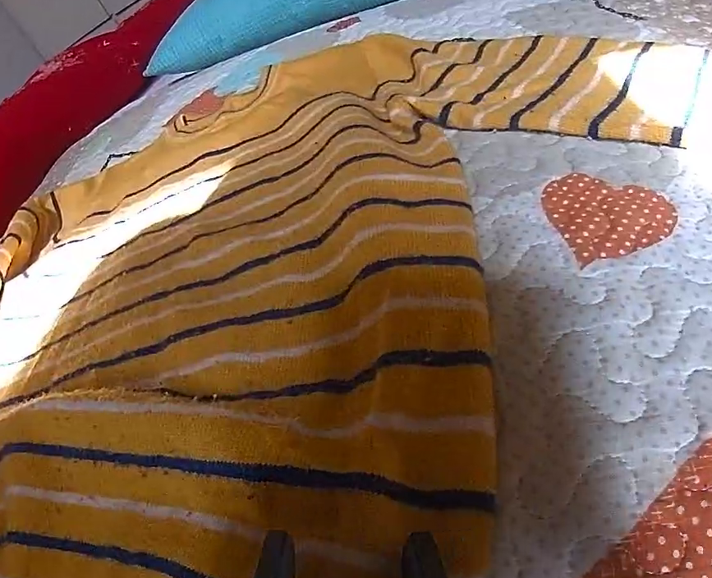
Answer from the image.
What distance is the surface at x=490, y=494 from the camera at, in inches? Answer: 5.0in.
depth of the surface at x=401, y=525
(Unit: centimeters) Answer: 12.4cm.
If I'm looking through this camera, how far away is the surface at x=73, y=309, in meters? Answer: 0.305m.
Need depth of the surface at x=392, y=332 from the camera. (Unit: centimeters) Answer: 16.6cm.
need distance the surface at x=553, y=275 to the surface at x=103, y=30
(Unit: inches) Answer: 99.5in.
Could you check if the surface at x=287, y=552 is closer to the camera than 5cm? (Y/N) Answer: N.
